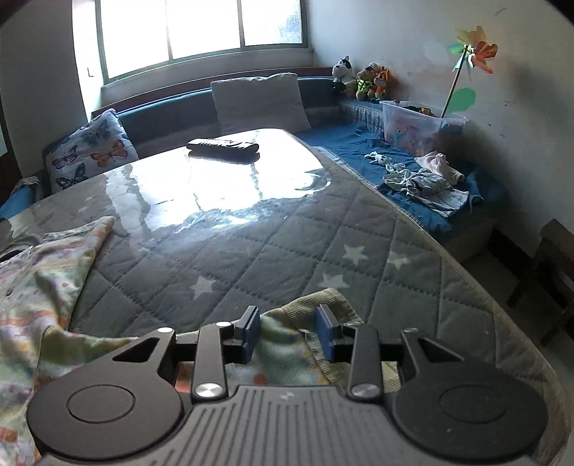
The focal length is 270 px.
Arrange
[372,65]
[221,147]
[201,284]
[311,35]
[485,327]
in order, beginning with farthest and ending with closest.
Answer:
[311,35]
[372,65]
[221,147]
[201,284]
[485,327]

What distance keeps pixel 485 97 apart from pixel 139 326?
1488 mm

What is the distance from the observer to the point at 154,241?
256 mm

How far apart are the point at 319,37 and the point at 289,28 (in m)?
0.381

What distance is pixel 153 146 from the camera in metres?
1.552

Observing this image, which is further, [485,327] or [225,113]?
[225,113]

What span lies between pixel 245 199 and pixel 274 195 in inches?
1.38

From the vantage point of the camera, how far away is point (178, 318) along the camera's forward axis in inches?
7.03

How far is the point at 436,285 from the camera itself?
18.7 cm

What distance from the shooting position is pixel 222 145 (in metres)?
0.440

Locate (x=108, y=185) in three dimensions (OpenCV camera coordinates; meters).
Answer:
(-0.339, -0.118, 0.409)

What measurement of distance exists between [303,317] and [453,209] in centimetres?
89.5

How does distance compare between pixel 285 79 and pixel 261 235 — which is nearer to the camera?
pixel 261 235

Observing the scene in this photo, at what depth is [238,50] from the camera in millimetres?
2051

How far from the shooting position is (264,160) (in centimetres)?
40.6

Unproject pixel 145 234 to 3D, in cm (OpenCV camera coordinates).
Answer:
(-16.1, -1.5, 26.8)

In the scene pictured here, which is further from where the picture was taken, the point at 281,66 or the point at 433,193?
the point at 281,66

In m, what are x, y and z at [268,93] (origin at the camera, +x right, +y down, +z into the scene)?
(-0.128, -1.035, 1.563)

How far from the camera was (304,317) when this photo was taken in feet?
0.520

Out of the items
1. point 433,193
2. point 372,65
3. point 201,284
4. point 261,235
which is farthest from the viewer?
point 372,65

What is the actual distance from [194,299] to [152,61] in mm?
2740

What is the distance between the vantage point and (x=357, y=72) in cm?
170.2

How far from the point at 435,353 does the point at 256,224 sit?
8.56 inches
